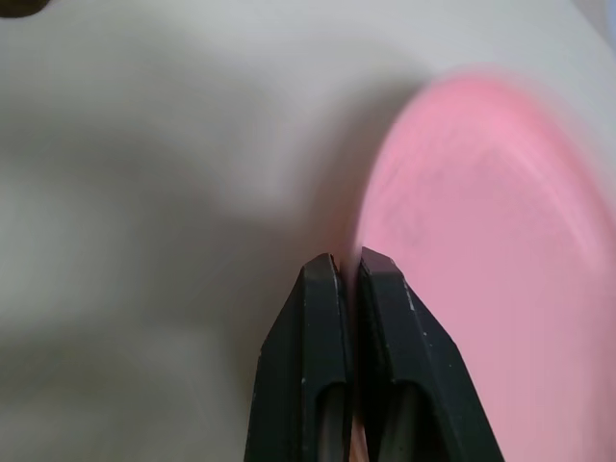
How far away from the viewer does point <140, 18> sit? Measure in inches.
Somewhere near 4.2 inches.

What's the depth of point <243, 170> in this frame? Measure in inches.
Around 4.3 inches.

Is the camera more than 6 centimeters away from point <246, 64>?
yes

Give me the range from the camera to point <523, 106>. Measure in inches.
Depth: 6.7 inches.

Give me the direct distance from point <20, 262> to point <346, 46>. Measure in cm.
Approximately 13.2 centimeters.

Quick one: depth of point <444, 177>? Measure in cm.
The camera is 14.2 centimeters from point <444, 177>.

